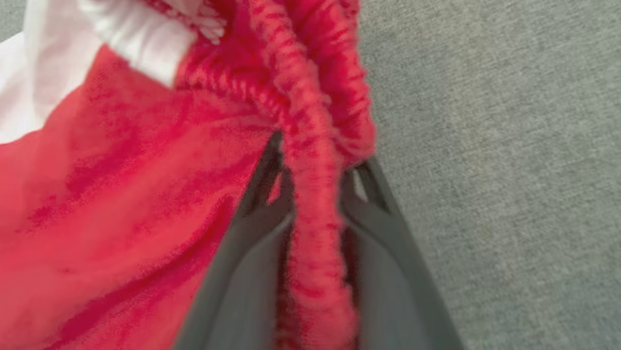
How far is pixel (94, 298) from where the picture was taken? About 159 millimetres
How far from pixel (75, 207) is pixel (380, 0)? About 128 millimetres
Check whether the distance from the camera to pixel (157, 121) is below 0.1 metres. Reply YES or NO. NO
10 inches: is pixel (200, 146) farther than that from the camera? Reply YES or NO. NO
